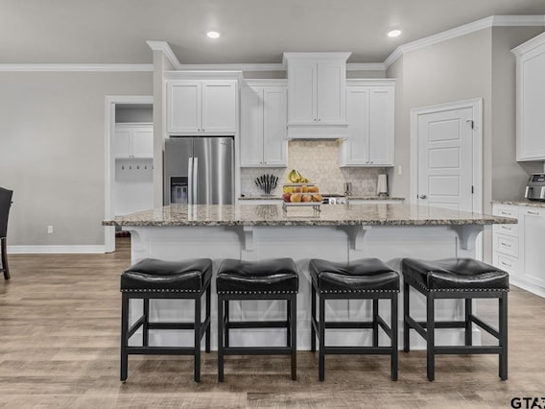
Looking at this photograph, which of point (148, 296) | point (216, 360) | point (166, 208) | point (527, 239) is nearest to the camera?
point (148, 296)

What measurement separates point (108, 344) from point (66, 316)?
0.79m

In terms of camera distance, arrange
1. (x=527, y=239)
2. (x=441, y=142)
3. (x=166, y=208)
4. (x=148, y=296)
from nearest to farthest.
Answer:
(x=148, y=296) → (x=166, y=208) → (x=527, y=239) → (x=441, y=142)

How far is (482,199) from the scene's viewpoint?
4.30m

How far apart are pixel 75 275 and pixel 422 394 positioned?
397 centimetres

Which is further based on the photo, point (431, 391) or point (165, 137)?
point (165, 137)

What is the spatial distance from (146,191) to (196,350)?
6673mm

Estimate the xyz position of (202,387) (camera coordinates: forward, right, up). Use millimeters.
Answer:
(1926, -359, -941)

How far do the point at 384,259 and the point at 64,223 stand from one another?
17.0ft

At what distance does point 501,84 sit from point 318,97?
2.12 meters

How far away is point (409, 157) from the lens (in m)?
5.00

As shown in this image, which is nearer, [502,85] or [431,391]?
[431,391]

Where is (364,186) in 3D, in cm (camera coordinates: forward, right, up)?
(570, 138, 27)

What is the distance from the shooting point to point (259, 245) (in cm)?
236

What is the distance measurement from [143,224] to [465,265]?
1.74 meters

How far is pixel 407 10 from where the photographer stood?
156 inches

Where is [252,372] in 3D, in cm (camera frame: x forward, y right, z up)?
(208, -11, -93)

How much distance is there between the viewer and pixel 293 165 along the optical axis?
5.62m

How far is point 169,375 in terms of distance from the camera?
2.05 metres

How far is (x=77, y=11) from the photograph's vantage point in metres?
3.92

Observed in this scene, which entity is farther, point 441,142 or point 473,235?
point 441,142

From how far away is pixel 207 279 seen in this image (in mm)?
2100

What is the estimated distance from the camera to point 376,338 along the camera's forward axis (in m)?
2.28
